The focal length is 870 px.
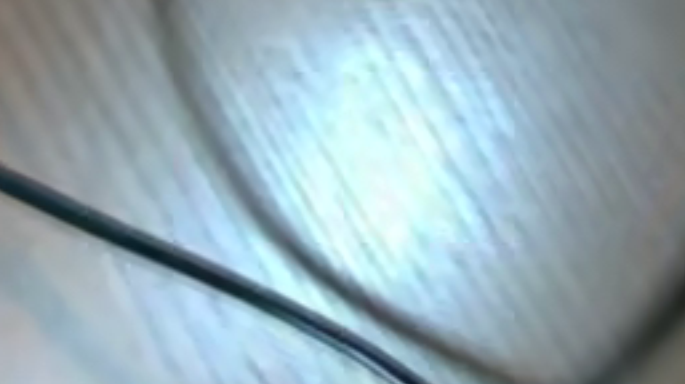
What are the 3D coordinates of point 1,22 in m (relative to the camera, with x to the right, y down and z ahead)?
(-0.078, -0.039, 0.220)

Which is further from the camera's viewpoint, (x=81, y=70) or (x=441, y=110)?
(x=81, y=70)

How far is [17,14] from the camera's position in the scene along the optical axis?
0.711 feet

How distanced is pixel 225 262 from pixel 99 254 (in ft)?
0.118

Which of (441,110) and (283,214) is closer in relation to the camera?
(441,110)

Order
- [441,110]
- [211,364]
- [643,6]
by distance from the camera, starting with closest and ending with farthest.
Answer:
[643,6] < [441,110] < [211,364]

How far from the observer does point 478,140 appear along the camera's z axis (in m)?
0.166

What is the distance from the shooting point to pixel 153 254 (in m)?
0.212

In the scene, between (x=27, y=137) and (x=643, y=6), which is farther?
(x=27, y=137)

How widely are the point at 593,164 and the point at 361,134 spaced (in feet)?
0.158

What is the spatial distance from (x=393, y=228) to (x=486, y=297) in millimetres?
24

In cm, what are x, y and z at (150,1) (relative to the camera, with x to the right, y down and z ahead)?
(-4.0, -4.1, 19.7)

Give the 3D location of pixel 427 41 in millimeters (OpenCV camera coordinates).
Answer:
(17, -29, 167)

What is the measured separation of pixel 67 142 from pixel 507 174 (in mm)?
109

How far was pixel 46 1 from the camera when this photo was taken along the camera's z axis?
0.694ft

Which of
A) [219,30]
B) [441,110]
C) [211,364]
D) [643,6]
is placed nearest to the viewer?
[643,6]

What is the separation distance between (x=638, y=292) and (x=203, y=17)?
10.6 centimetres

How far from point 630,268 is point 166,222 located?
10.7cm

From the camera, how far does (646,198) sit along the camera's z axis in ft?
0.496

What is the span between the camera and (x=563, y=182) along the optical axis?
0.159 metres

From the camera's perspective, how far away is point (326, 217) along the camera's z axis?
18.7 centimetres

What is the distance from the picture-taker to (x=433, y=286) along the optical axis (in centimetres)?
17.7

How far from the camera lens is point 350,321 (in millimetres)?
189
